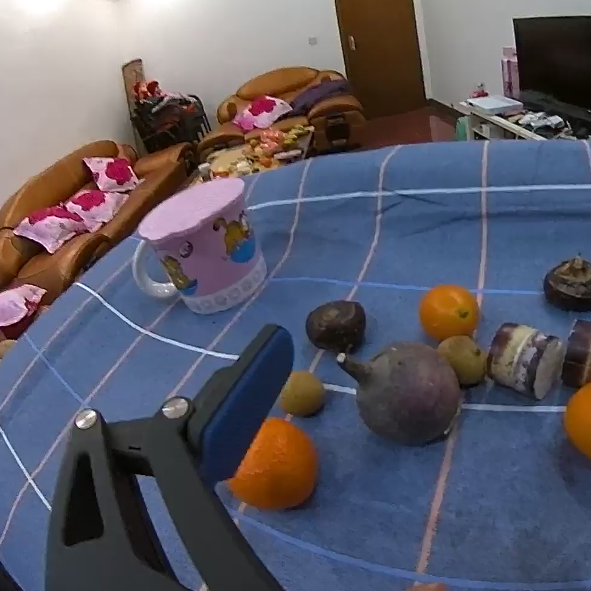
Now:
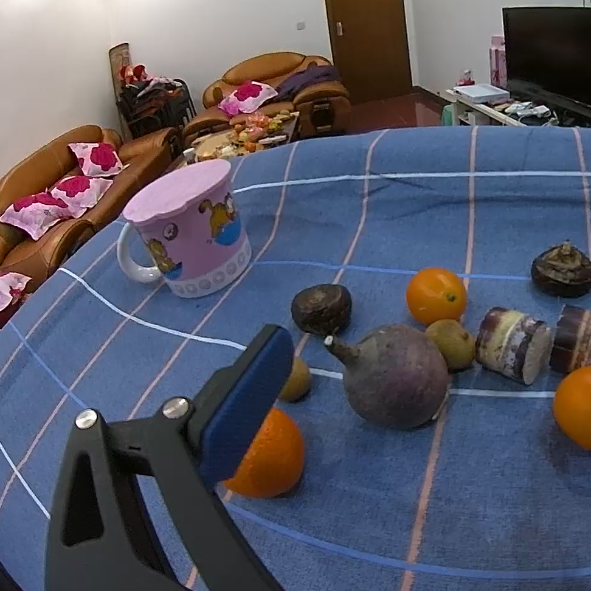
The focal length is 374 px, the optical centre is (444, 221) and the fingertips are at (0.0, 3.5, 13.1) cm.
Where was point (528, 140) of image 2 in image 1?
[538, 154]
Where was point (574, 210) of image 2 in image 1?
[586, 223]
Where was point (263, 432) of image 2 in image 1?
[274, 445]
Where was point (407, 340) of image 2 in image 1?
[418, 356]
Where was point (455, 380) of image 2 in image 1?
[467, 396]
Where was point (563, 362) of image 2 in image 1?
[574, 376]
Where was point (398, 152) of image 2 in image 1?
[411, 168]
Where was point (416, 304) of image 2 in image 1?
[429, 320]
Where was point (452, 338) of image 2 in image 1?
[463, 354]
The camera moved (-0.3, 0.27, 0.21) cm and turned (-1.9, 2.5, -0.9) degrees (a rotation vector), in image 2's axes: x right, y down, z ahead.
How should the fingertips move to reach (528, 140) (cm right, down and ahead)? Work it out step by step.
Same point in image 1: (538, 154)
Lens distortion: small
With the camera's turn undone = (538, 154) rotated by (1.9, -2.5, 0.9) degrees = (523, 143)
Parallax in x = 523 − 528 = -5 px, too small to triangulate
Estimated depth ≈ 30.9 cm
Right of the camera ≈ 7.2 cm
Down from the camera ≈ -7.0 cm
From the fingertips = (right, down, depth) − fingertips = (7.2, -7.0, 30.9) − (0.0, 3.5, 13.1) = (7.2, -10.5, 17.8) cm
Between the fingers? no
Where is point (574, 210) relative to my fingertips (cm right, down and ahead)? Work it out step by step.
Same point in image 1: (586, 223)
Lens distortion: small
With the camera's turn undone = (586, 223) rotated by (1.9, -2.5, 0.9) degrees = (568, 213)
Parallax in x = 568 − 574 = -6 px, too small to triangulate
Estimated depth ≈ 27.9 cm
Right of the camera ≈ 10.2 cm
Down from the camera ≈ -0.9 cm
From the fingertips = (right, down, depth) − fingertips = (10.2, -0.9, 27.9) − (0.0, 3.5, 13.1) = (10.2, -4.4, 14.8) cm
Between the fingers? no
